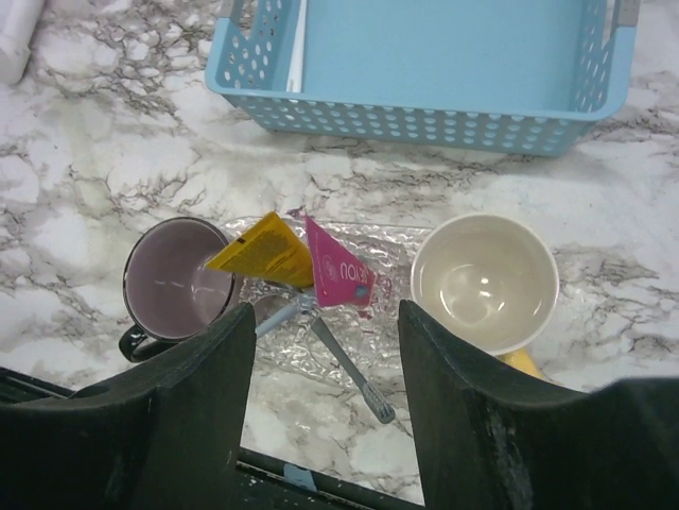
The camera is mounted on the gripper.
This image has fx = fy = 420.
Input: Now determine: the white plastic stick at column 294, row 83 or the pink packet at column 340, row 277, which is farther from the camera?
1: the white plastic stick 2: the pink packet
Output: 1: the white plastic stick
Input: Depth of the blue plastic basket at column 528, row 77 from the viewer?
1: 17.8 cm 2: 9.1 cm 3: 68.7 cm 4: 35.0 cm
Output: 4: 35.0 cm
